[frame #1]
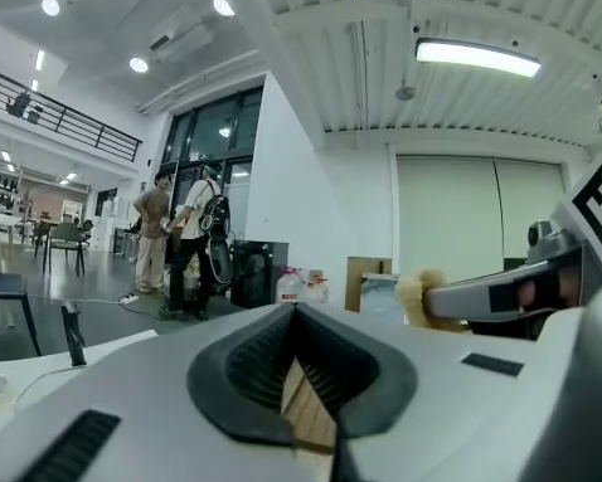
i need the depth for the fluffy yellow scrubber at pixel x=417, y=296 0.15 m.
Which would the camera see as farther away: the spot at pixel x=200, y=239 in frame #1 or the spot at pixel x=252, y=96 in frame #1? The spot at pixel x=252, y=96 in frame #1 sits farther back.
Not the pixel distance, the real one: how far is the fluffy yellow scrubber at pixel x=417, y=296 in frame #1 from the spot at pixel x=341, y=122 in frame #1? The distance is about 2.74 m.
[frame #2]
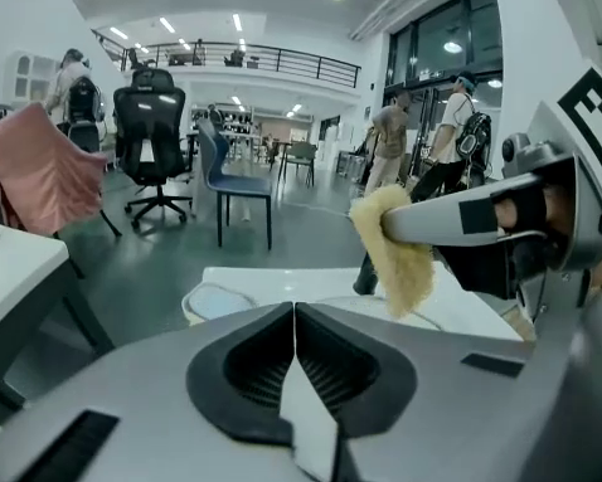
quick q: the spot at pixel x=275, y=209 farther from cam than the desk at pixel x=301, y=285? yes
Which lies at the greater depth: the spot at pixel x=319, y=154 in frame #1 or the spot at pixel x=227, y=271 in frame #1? The spot at pixel x=319, y=154 in frame #1 lies farther out.
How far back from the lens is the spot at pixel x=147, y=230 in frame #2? Roughly 1.15 m from the viewpoint.
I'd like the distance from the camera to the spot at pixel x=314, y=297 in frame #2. About 0.33 m from the camera.
